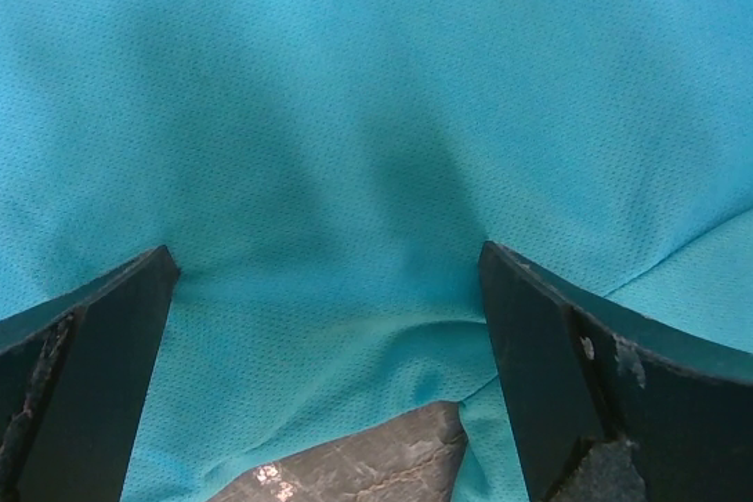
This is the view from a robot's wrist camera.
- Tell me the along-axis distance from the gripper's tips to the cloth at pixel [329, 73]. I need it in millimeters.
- 40 mm
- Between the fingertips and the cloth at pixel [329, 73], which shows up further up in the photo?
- the cloth at pixel [329, 73]
